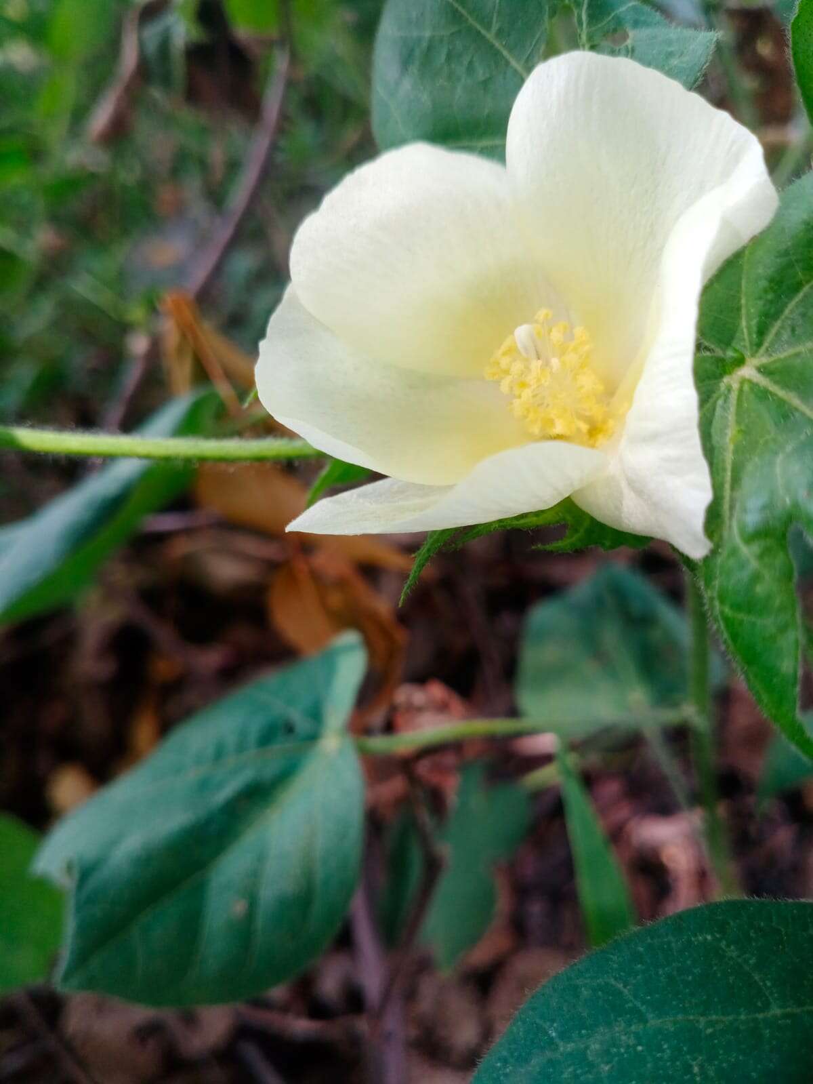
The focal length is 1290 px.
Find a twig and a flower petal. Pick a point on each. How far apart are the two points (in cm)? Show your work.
Twig: pixel (245, 178), depth ≈ 30.5 cm
Flower petal: pixel (668, 387), depth ≈ 14.5 cm
Difference in the image plane ≈ 9.6 cm
Depth difference = 30.5 − 14.5 = 16.0 cm
Total distance = √(difference in the image plane² + depth difference²) = √(9.6² + 16.0²) = 18.7 cm
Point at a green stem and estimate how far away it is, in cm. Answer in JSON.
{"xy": [498, 729], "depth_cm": 23.9}
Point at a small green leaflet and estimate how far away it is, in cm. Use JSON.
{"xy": [221, 845], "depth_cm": 22.5}
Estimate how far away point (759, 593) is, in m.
0.15
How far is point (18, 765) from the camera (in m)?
0.33
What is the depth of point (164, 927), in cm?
21.2
